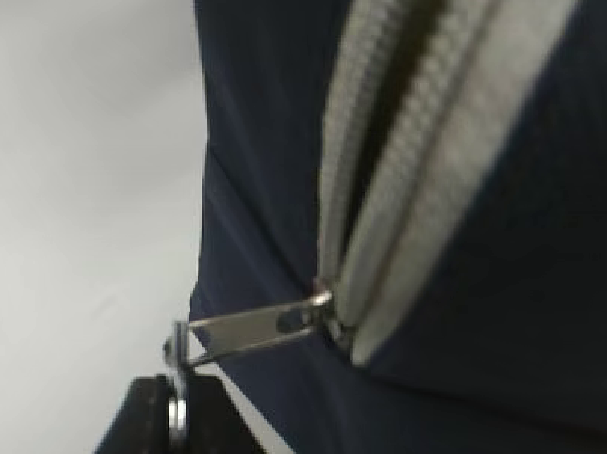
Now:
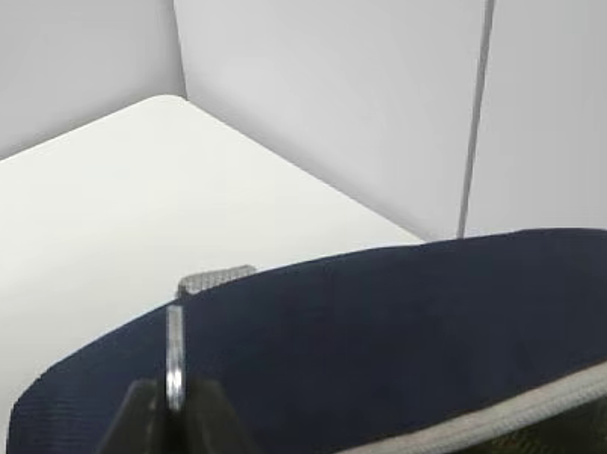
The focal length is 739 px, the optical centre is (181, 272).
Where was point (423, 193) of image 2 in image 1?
out of view
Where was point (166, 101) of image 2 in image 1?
out of view
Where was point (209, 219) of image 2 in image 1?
out of view
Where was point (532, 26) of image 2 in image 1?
out of view
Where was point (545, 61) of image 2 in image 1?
out of view
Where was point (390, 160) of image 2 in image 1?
out of view
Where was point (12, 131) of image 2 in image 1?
out of view
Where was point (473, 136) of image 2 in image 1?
out of view
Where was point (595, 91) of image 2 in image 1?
out of view
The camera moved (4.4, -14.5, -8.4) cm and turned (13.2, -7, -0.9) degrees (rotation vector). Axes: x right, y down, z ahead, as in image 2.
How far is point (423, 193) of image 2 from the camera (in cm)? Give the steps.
Match in image 1: out of view, so can't triangulate
Estimated depth ≈ 55.7 cm
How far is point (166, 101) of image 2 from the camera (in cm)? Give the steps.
Match in image 1: out of view, so can't triangulate
Estimated depth ≈ 84.7 cm
